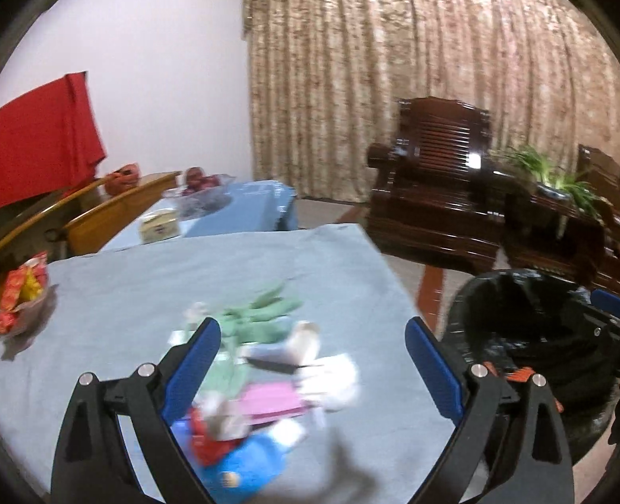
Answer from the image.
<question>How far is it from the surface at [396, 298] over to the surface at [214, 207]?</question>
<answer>2.1 feet</answer>
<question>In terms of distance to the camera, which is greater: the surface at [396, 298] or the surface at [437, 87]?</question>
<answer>It would be the surface at [437, 87].</answer>
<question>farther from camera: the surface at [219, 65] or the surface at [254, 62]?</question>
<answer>The surface at [254, 62] is further.</answer>
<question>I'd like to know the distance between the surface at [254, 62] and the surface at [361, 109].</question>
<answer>roughly 4.3 feet</answer>
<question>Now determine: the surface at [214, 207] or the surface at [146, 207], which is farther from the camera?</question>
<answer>I think the surface at [146, 207].</answer>
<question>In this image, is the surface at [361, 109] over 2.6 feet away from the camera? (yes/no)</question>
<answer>Yes.</answer>
